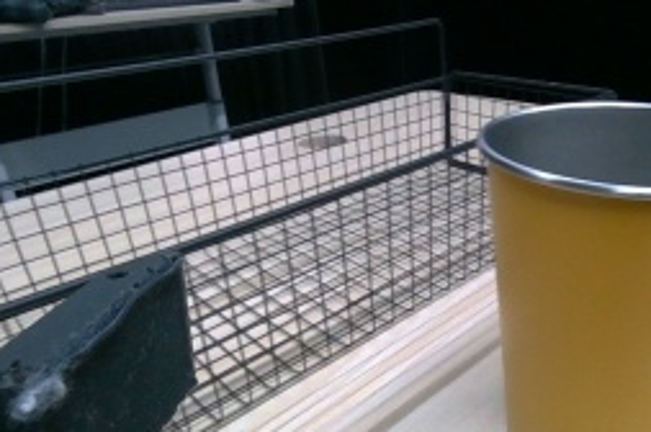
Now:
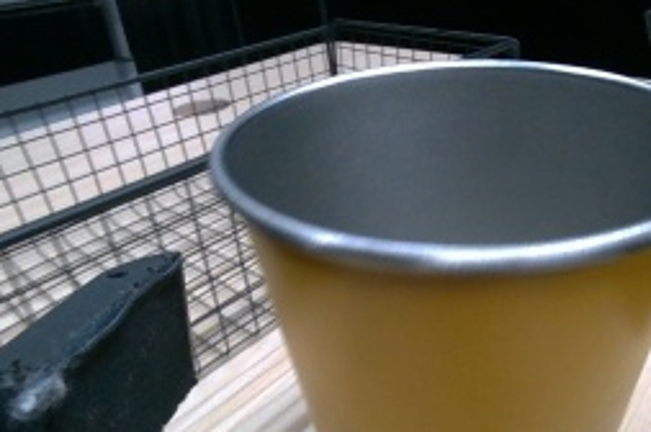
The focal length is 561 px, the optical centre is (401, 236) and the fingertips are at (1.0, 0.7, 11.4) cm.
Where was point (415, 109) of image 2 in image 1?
[567, 139]
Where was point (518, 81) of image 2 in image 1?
[649, 118]
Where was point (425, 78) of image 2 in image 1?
[580, 115]
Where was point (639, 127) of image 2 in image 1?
out of view
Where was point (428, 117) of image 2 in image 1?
[576, 145]
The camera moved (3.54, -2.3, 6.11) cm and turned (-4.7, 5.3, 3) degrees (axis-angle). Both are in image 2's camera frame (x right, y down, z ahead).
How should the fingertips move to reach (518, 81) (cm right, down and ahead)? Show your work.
Match in image 1: (649, 118)
Lens distortion: small
Without the rotation = (649, 118) rotated by (4.7, -5.3, -3) degrees = (586, 63)
Shift in x = 586 - 518 = 68 px
Pixels from centre = 586 - 401 = 185 px
Depth = (focal length * move right - pixels from centre * move ahead) / shift = (561 * 3.54 - 185 * 6.11) / 68 = (1985.94 - 1130.35) / 68 = 855.59 / 68 = 12.6 cm
Right of the camera = (x - centre x) * depth / focal length = (518 - 401) * 12.6 / 561 = 2.6 cm
Down from the camera = (y - centre y) * depth / focal length = (81 - 236) * 12.6 / 561 = -3.5 cm
From the fingertips = (right, down, depth) - fingertips = (2.6, -3.5, 12.6) - (1.0, 0.7, 11.4) = (1.6, -4.2, 1.2) cm
Between the fingers? no
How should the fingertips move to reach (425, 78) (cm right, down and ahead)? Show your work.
Match in image 1: (580, 115)
Lens distortion: small
Without the rotation = (580, 115) rotated by (4.7, -5.3, -3) degrees = (520, 62)
Shift in x = 520 - 425 = 95 px
Pixels from centre = 520 - 401 = 119 px
Depth = (focal length * move right - pixels from centre * move ahead) / shift = (561 * 3.54 - 119 * 6.11) / 95 = (1985.94 - 727.09) / 95 = 1258.85 / 95 = 13.3 cm
Right of the camera = (x - centre x) * depth / focal length = (425 - 401) * 13.3 / 561 = 0.6 cm
Down from the camera = (y - centre y) * depth / focal length = (78 - 236) * 13.3 / 561 = -3.7 cm
From the fingertips = (right, down, depth) - fingertips = (0.6, -3.7, 13.3) - (1.0, 0.7, 11.4) = (-0.4, -4.4, 1.9) cm
Between the fingers? no
